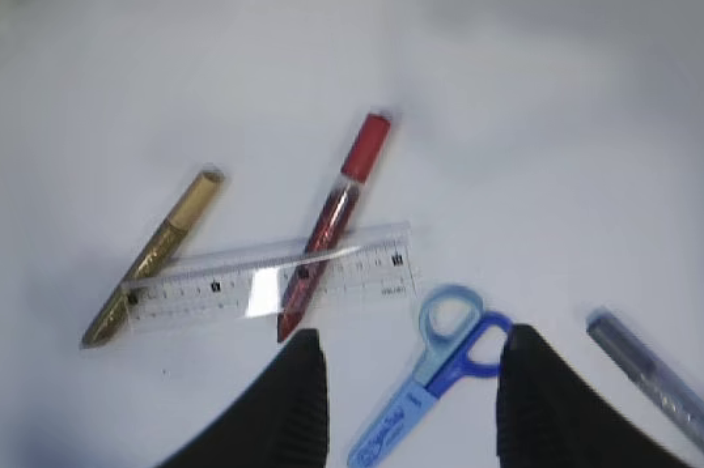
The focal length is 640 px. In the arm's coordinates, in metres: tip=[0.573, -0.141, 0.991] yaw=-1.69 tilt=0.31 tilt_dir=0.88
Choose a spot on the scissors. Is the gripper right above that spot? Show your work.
Scissors: at (445, 362)
Going straight down, the gripper lands at: (505, 161)
Gap right in the picture ≈ -0.025 m
Gap up in the picture ≈ -0.102 m
Picture right, in the arm's axes = (cos(yaw), sin(yaw)) = (cos(-1.69), sin(-1.69)) = (-0.119, -0.993)
Picture up, in the arm's axes = (-sin(yaw), cos(yaw)) = (0.993, -0.119)
Move = gap right · picture right + gap up · picture up = -0.025 · (-0.119, -0.993) + (-0.102) · (0.993, -0.119) = (-0.098, 0.037) m
Target = tip + move = (0.573, -0.141) + (-0.098, 0.037) = (0.475, -0.104) m
Length of the move = √((-0.098)² + 0.037²) = 0.105 m
Lined up (within 0.02 m)? 0.105 ≥ 0.02, so no
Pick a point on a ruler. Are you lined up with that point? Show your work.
Ruler: at (233, 284)
Going straight down, the gripper lands at: (505, 161)
Gap right in the picture ≈ -0.136 m
Gap up in the picture ≈ -0.068 m
Picture right, in the arm's axes = (cos(yaw), sin(yaw)) = (cos(-1.69), sin(-1.69)) = (-0.119, -0.993)
Picture up, in the arm's axes = (-sin(yaw), cos(yaw)) = (0.993, -0.119)
Move = gap right · picture right + gap up · picture up = -0.136 · (-0.119, -0.993) + (-0.068) · (0.993, -0.119) = (-0.051, 0.143) m
Target = tip + move = (0.573, -0.141) + (-0.051, 0.143) = (0.522, 0.002) m
Length of the move = √((-0.051)² + 0.143²) = 0.152 m
Lined up (within 0.02 m)? 0.152 ≥ 0.02, so no
